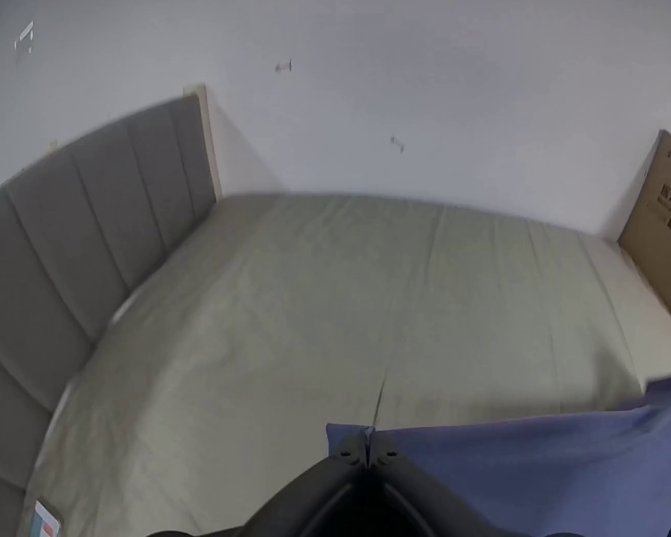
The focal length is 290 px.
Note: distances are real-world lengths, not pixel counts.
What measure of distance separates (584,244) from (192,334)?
1092mm

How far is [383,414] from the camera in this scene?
34.1 cm

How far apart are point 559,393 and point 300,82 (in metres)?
0.939

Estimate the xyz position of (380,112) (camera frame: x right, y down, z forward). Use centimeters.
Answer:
(11.4, -44.4, 75.3)

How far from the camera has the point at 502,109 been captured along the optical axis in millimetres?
666

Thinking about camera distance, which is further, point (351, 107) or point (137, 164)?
point (351, 107)

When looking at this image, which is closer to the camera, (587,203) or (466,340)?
(466,340)

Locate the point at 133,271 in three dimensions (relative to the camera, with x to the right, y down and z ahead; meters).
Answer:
(-0.458, -0.009, 0.570)

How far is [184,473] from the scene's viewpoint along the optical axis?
0.903 feet

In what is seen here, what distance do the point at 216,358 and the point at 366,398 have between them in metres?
0.239

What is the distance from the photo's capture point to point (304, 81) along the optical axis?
72.8cm

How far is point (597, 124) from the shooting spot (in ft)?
1.930

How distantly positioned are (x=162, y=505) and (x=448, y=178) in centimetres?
98.6

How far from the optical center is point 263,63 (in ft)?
2.317

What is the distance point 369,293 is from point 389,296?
0.121 ft

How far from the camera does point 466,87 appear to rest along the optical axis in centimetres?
65.8

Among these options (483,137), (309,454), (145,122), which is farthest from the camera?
(483,137)

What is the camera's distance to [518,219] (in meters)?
0.800

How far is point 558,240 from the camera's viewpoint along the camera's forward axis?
0.712 metres

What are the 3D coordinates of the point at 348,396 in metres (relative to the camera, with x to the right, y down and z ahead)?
(0.015, 0.171, 0.367)

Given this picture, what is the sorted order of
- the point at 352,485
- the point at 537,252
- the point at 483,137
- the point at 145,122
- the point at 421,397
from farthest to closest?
the point at 483,137 > the point at 537,252 > the point at 145,122 > the point at 421,397 > the point at 352,485

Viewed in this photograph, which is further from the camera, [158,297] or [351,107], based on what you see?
[351,107]

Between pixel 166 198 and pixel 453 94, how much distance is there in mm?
795
